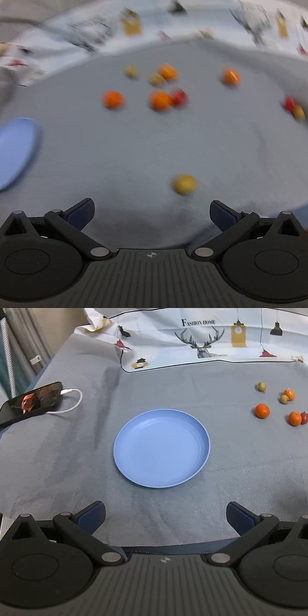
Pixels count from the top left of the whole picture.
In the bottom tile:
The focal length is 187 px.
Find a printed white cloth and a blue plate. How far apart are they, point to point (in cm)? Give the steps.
Printed white cloth: pixel (222, 341), depth ≈ 58.4 cm
Blue plate: pixel (161, 448), depth ≈ 38.9 cm
Difference across the image ≈ 47.8 cm
Depth difference = 58.4 − 38.9 = 19.5 cm
Distance = √(difference across the image² + depth difference²) = √(47.8² + 19.5²) = 51.6 cm
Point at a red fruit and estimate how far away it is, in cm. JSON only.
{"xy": [304, 417], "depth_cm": 38.3}
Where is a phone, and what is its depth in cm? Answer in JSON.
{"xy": [30, 403], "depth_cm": 27.1}
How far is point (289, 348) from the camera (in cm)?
54.7
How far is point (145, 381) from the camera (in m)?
0.530
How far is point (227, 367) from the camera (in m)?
0.533
